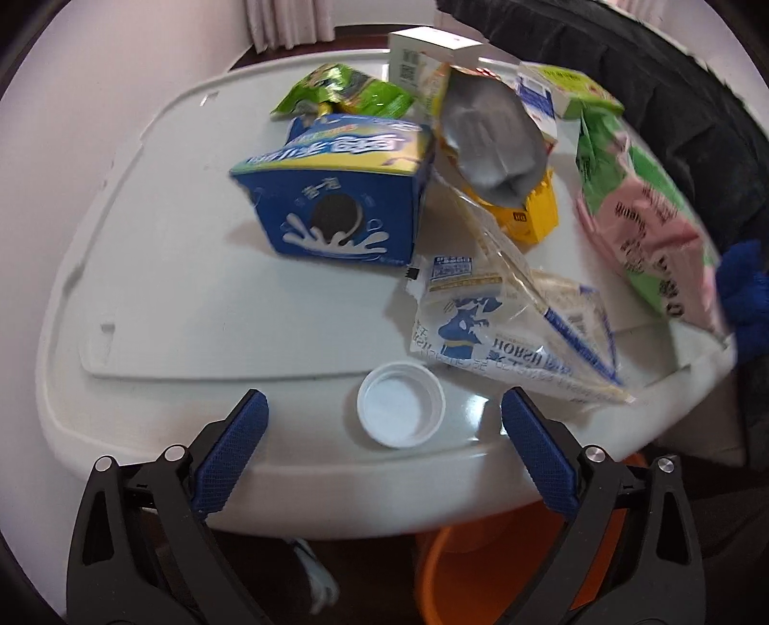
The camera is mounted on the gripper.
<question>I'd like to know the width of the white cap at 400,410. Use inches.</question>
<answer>Just about 1.4 in.</answer>
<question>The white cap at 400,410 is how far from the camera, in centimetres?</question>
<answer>11.3 cm, roughly.</answer>
